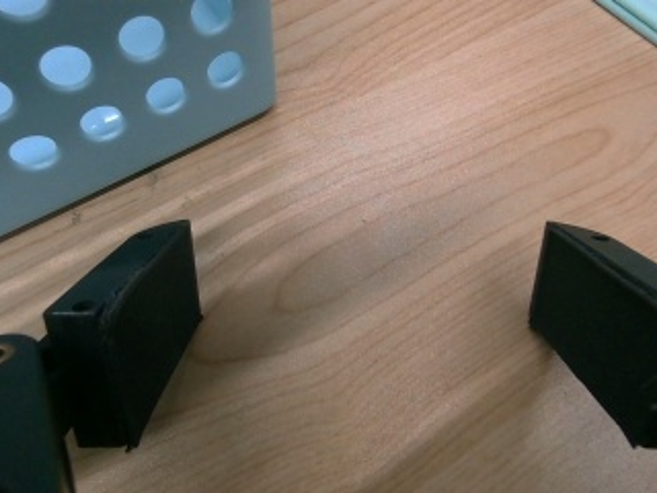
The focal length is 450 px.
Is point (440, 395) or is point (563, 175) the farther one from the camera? point (563, 175)
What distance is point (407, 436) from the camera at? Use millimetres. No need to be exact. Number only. 91
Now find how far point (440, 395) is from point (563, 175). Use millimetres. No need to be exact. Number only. 69
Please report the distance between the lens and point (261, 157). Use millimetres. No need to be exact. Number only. 122
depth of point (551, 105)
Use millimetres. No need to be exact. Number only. 131
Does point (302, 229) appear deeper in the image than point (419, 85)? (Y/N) N.
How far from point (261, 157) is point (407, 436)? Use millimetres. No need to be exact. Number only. 79
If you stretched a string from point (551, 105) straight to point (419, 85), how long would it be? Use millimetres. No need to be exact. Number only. 39
